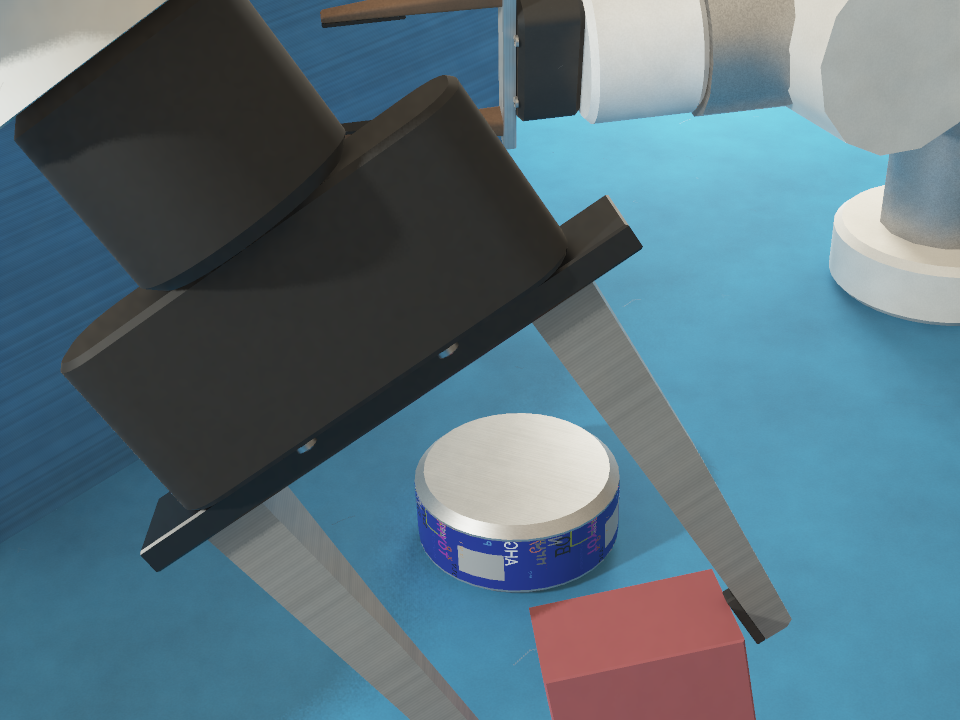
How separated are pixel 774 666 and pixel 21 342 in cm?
32.8

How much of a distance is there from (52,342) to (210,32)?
1.160 ft

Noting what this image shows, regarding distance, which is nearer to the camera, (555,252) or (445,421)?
(555,252)

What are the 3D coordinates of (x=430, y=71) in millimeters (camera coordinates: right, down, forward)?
(-27, -155, 675)

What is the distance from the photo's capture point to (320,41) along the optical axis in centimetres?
60.4

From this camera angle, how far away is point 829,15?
19.39 inches

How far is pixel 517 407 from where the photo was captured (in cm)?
61.8

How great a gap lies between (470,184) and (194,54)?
5.3 cm

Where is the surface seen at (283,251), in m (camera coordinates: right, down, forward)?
(-0.036, -0.020, 0.229)

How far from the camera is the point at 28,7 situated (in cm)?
19.1

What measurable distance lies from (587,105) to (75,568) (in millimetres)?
292

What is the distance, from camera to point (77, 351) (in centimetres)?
24.0

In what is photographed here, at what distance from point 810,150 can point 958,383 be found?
11.74 inches

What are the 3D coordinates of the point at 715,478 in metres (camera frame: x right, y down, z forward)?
(0.106, 0.053, 0.564)

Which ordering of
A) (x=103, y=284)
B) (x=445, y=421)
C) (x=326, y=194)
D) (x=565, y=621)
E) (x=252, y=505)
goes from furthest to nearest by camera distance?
1. (x=445, y=421)
2. (x=103, y=284)
3. (x=565, y=621)
4. (x=252, y=505)
5. (x=326, y=194)

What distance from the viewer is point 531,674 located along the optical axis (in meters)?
0.468

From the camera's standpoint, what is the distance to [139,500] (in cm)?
56.7

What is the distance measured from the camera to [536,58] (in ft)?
1.723

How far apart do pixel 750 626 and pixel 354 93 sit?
0.421 m

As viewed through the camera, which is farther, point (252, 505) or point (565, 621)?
point (565, 621)

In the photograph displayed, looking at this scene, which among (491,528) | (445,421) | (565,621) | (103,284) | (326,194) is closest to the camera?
(326,194)

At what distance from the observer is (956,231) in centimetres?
66.1
